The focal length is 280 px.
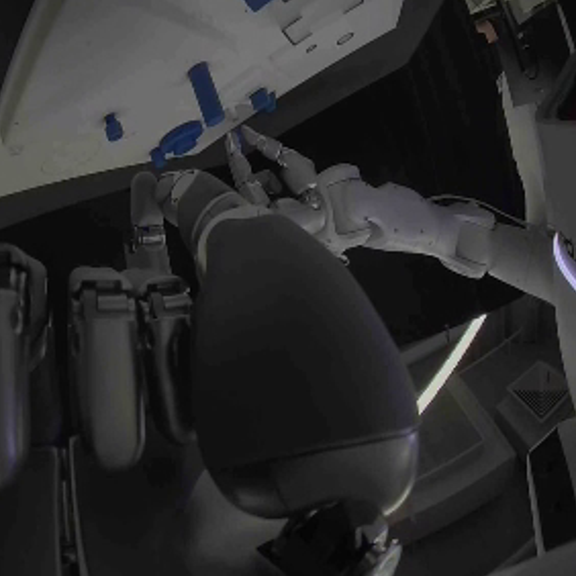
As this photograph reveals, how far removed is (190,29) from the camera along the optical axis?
0.123m

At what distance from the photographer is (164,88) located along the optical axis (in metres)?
0.165

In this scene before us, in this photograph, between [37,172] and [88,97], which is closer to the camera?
[88,97]

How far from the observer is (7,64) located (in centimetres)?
6.8

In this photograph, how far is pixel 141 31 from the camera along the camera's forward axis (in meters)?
0.099

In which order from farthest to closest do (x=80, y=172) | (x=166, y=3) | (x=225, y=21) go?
(x=80, y=172), (x=225, y=21), (x=166, y=3)

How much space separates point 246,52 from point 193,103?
70 millimetres

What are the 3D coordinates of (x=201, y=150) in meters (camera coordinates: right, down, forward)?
(-0.153, -0.203, 0.458)

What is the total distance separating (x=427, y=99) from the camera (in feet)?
4.136

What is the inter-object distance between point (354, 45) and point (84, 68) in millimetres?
342

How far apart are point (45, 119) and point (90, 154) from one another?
0.407 feet

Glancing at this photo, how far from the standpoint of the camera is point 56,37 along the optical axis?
0.064m

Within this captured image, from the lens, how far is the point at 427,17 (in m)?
0.346

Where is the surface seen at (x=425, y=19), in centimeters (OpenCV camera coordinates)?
(25.6, -33.3, 35.1)

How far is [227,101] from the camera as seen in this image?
287 mm

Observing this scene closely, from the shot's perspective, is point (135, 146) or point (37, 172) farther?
point (135, 146)

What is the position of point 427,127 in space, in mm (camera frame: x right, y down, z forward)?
(774, -631, 1295)

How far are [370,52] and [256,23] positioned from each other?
328 millimetres

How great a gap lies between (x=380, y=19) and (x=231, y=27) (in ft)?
0.740

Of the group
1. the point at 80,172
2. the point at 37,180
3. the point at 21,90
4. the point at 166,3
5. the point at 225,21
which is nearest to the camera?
the point at 21,90

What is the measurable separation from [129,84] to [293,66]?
211mm

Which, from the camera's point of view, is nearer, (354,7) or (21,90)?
(21,90)

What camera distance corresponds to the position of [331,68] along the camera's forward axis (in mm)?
391
